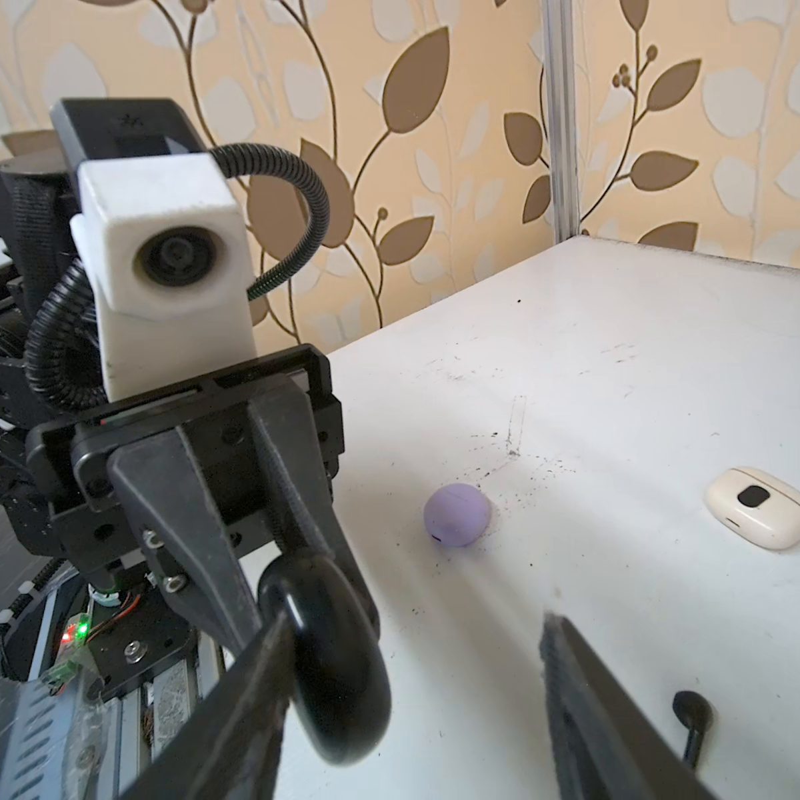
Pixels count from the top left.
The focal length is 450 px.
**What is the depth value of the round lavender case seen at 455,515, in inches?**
13.0

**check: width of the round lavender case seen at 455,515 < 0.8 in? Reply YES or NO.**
NO

